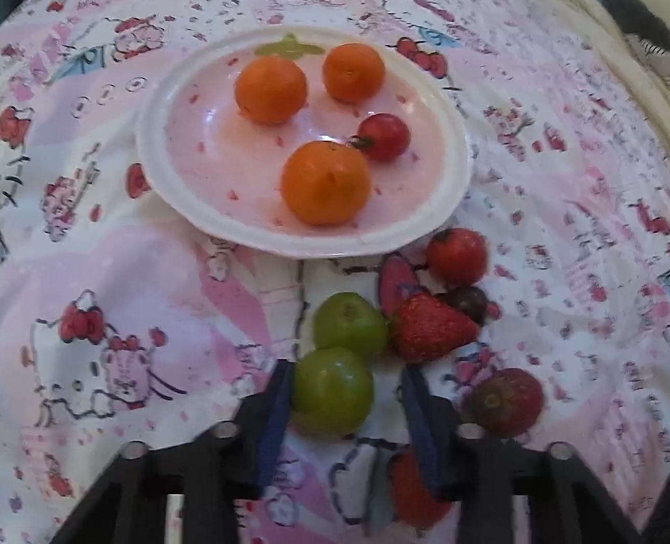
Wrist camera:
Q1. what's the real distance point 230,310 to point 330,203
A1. about 2.6 in

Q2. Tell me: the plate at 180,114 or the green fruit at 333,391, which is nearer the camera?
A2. the green fruit

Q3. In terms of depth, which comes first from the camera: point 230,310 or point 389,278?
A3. point 230,310

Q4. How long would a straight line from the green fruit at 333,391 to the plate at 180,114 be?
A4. about 6.9 in

